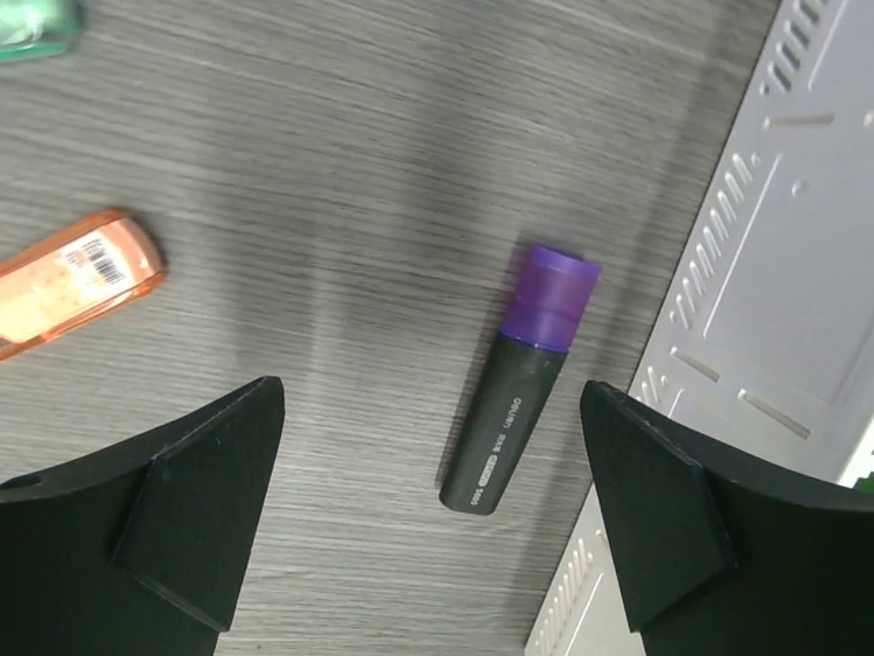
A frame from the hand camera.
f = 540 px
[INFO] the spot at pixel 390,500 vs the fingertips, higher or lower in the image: lower
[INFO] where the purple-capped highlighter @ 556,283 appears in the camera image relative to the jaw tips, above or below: above
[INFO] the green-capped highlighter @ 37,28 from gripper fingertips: 14.2cm
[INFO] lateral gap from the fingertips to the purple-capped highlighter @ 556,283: 4.2cm right
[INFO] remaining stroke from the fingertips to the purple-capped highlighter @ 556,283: 4.3cm
